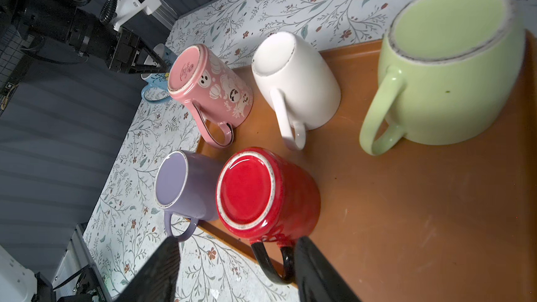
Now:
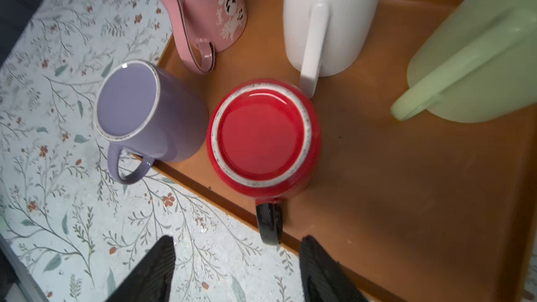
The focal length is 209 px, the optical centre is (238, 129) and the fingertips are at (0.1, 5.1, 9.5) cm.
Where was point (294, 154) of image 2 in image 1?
[266, 200]
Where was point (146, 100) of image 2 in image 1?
[181, 177]
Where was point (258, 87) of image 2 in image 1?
[242, 155]
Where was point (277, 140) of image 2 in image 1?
[255, 192]
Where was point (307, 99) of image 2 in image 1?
[279, 156]
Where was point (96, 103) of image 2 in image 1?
[155, 184]
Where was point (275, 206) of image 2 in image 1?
[284, 248]
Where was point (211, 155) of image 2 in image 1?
[217, 210]
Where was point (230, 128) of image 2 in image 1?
[227, 188]
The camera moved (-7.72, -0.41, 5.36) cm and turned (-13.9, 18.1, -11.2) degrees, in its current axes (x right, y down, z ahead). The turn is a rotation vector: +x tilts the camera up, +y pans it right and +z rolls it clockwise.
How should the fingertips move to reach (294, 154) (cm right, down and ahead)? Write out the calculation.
In image 1: (266, 200)
Lens distortion: small
Without the rotation = (266, 200) rotated by (13.9, -18.1, 11.2) degrees = (191, 145)
Disparity in x = 191 − 294 = -103 px
Pixels from centre = 191 − 238 = -47 px
Depth = (focal length × move right − pixels from centre × move ahead) ÷ disparity = (209 × (-7.72) − (-47) × 5.36) ÷ (-103) = (-1613.48 − (-251.92)) ÷ (-103) = -1361.56 ÷ (-103) = 13.2 cm
Right of the camera = (x − centre x) × depth ÷ focal length = (294 − 238) × 13.2 ÷ 209 = 3.5 cm
Down from the camera = (y − centre y) × depth ÷ focal length = (154 − 129) × 13.2 ÷ 209 = 1.6 cm
From the fingertips = (right, down, depth) − fingertips = (3.5, 1.6, 13.2) − (0.1, 5.1, 9.5) = (3.4, -3.5, 3.7) cm
Between the fingers? no
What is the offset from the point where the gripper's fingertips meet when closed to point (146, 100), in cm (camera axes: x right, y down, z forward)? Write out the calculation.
In image 1: (181, 177)
Lens distortion: small
Without the rotation = (181, 177) rotated by (13.9, -18.1, 11.2) degrees = (98, 108)
Disparity in x = 98 − 146 = -48 px
Pixels from centre = 98 − 238 = -140 px
Depth = (focal length × move right − pixels from centre × move ahead) ÷ disparity = (209 × (-7.72) − (-140) × 5.36) ÷ (-48) = (-1613.48 − (-750.4)) ÷ (-48) = -863.08 ÷ (-48) = 18.0 cm
Right of the camera ≈ -7.9 cm
Down from the camera ≈ -2.3 cm
From the fingertips = (right, down, depth) − fingertips = (-7.9, -2.3, 18.0) − (0.1, 5.1, 9.5) = (-8.0, -7.4, 8.5) cm
Between the fingers? no
